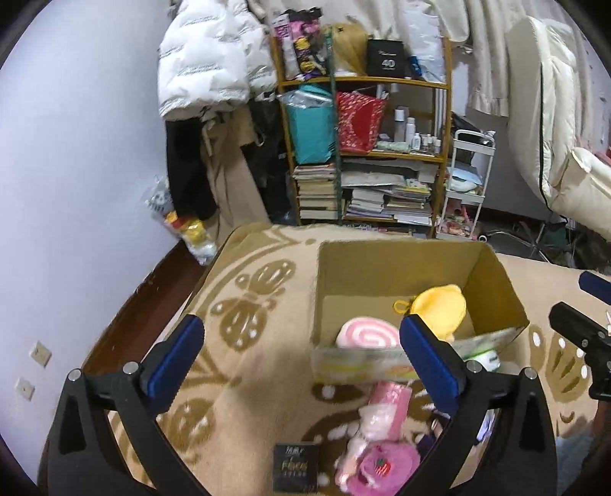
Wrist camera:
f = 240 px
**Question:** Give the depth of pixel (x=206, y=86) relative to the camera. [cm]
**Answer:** approx. 51.7 centimetres

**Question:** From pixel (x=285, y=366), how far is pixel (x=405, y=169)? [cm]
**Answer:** approx. 100.7 centimetres

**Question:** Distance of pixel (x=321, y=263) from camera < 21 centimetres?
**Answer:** no

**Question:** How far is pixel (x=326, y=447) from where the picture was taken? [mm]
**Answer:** approx. 195 millimetres

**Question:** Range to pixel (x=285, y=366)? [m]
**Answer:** approx. 0.282 metres

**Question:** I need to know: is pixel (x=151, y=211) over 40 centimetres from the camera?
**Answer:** yes

